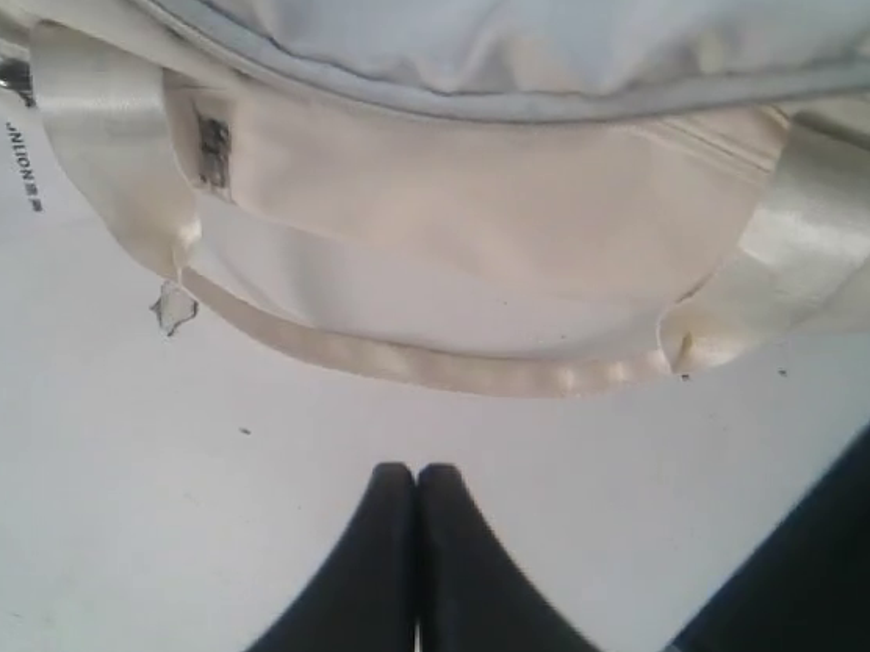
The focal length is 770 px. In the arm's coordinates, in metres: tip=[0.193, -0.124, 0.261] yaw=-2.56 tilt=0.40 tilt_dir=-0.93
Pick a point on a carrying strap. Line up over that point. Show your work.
Carrying strap: at (423, 365)
Going straight down, the gripper lands at: (420, 403)
Offset right in the image ~ 0.001 m
Offset up in the image ~ 0.018 m
Image right, in the arm's axes = (cos(yaw), sin(yaw)) = (cos(-2.56), sin(-2.56)) = (-0.836, -0.549)
Image up, in the arm's axes = (-sin(yaw), cos(yaw)) = (0.549, -0.836)
Move = offset right * image right + offset up * image up = 0.001 * (-0.836, -0.549) + 0.018 * (0.549, -0.836) = (0.009, -0.016) m
Target = tip + move = (0.193, -0.124) + (0.009, -0.016) = (0.202, -0.140) m
Length of the move = sqrt(0.009**2 + (-0.016)**2) = 0.018 m
Lined up already (within 0.02 m)? 0.018 < 0.02, so yes
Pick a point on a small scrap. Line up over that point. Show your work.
Small scrap: at (174, 308)
Going straight down, the gripper lands at: (420, 403)
Offset right in the image ~ -0.118 m
Offset up in the image ~ 0.046 m
Image right, in the arm's axes = (cos(yaw), sin(yaw)) = (cos(-2.56), sin(-2.56)) = (-0.836, -0.549)
Image up, in the arm's axes = (-sin(yaw), cos(yaw)) = (0.549, -0.836)
Move = offset right * image right + offset up * image up = -0.118 * (-0.836, -0.549) + 0.046 * (0.549, -0.836) = (0.124, 0.026) m
Target = tip + move = (0.193, -0.124) + (0.124, 0.026) = (0.317, -0.098) m
Length of the move = sqrt(0.124**2 + 0.026**2) = 0.127 m
Lined up already (within 0.02 m)? 0.127 >= 0.02, so no
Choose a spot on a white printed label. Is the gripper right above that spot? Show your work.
White printed label: at (14, 172)
Going straight down, the gripper lands at: (420, 403)
Offset right in the image ~ -0.198 m
Offset up in the image ~ 0.112 m
Image right, in the arm's axes = (cos(yaw), sin(yaw)) = (cos(-2.56), sin(-2.56)) = (-0.836, -0.549)
Image up, in the arm's axes = (-sin(yaw), cos(yaw)) = (0.549, -0.836)
Move = offset right * image right + offset up * image up = -0.198 * (-0.836, -0.549) + 0.112 * (0.549, -0.836) = (0.227, 0.015) m
Target = tip + move = (0.193, -0.124) + (0.227, 0.015) = (0.420, -0.109) m
Length of the move = sqrt(0.227**2 + 0.015**2) = 0.227 m
Lined up (within 0.02 m)? 0.227 >= 0.02, so no
